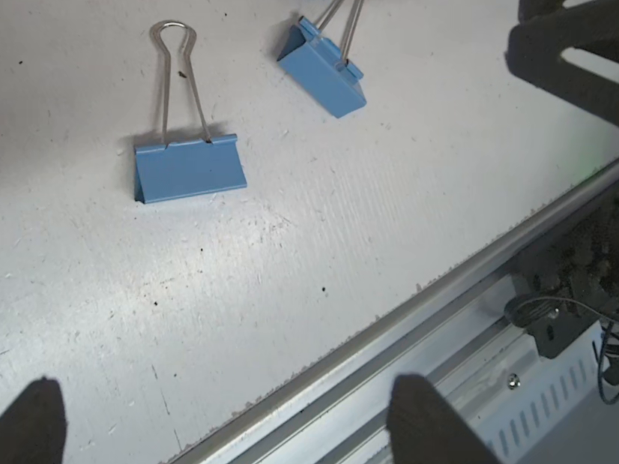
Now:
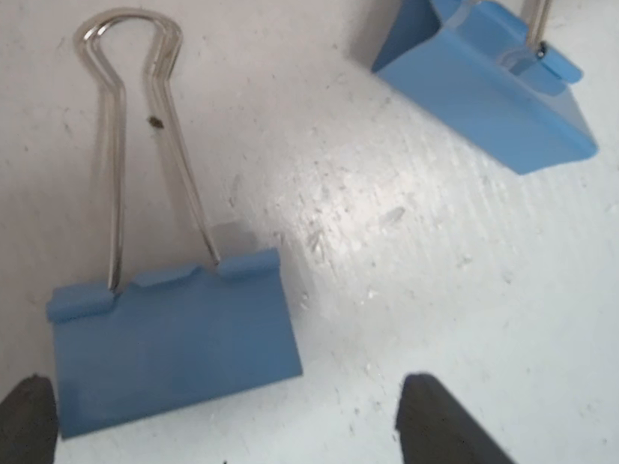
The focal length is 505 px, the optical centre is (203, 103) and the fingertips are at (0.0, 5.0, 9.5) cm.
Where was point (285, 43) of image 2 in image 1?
[239, 46]
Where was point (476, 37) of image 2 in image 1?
[321, 51]
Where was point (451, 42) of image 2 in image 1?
[310, 49]
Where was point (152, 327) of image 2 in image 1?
[181, 163]
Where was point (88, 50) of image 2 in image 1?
[155, 37]
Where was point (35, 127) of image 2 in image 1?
[128, 70]
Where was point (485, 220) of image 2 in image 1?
[323, 140]
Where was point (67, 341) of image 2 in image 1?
[141, 163]
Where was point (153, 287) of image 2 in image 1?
[181, 146]
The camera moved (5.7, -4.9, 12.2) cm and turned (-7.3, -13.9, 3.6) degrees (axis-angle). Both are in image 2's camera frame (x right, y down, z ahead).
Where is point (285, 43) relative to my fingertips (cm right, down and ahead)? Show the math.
Match in image 1: (239, 46)
Lens distortion: small
Without the rotation = (239, 46) rotated by (7.3, 13.9, -3.6) degrees = (363, -32)
Shift in x = 363 - 285 = 78 px
Pixels from centre = 363 - 203 = 160 px
Depth = (focal length * move right - pixels from centre * move ahead) / shift = (505 * 5.7 - 160 * 12.2) / 78 = (2878.5 - 1952) / 78 = 926.5 / 78 = 11.9 cm
Right of the camera = (x - centre x) * depth / focal length = (285 - 203) * 11.9 / 505 = 1.9 cm
Down from the camera = (y - centre y) * depth / focal length = (43 - 103) * 11.9 / 505 = -1.4 cm
From the fingertips = (right, down, depth) - fingertips = (1.9, -1.4, 11.9) - (0.0, 5.0, 9.5) = (1.9, -6.4, 2.4) cm
Between the fingers? no
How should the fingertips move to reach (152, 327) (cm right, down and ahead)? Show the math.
Match in image 1: (181, 163)
Lens distortion: small
Without the rotation = (181, 163) rotated by (7.3, 13.9, -3.6) degrees = (307, 96)
Shift in y = 96 - 327 = -231 px
Pixels from centre = 96 - 103 = -7 px
Depth = (focal length * move down - pixels from centre * move ahead) / shift = (505 * (-4.9) - (-7) * 12.2) / (-231) = (-2474.5 - (-85.4)) / (-231) = -2389.1 / (-231) = 10.3 cm
Right of the camera ~ -1.1 cm
Down from the camera ~ 4.3 cm
From the fingertips = (right, down, depth) - fingertips = (-1.1, 4.3, 10.3) - (0.0, 5.0, 9.5) = (-1.1, -0.7, 0.8) cm
Between the fingers? maybe
